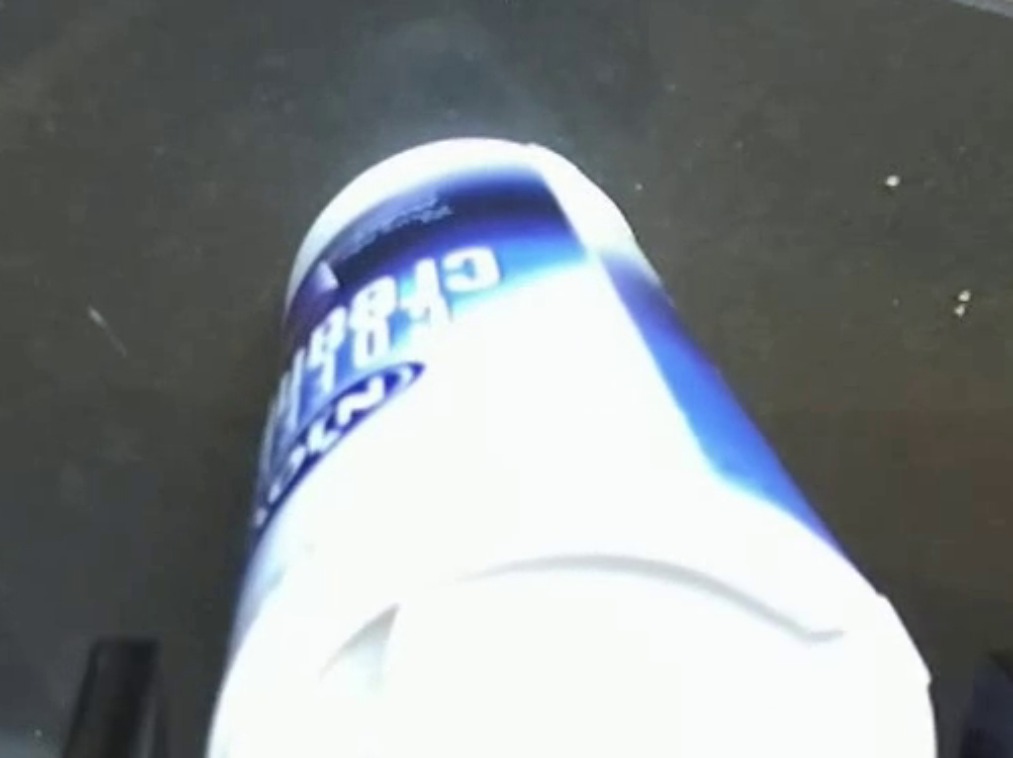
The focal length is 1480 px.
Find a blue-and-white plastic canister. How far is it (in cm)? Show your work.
Pixel: (577, 653)
Edge pixels: (251, 547), (921, 662)
Size in the image = √((921 - 251)² + (662 - 547)²) = 680 px
True size ≈ 7.2 cm
Depth = focal length · true size / size in the image = 1480 · 7.2 / 680 = 15.7 cm
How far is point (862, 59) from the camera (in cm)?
29.2
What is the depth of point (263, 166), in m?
0.31
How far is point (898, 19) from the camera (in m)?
0.29
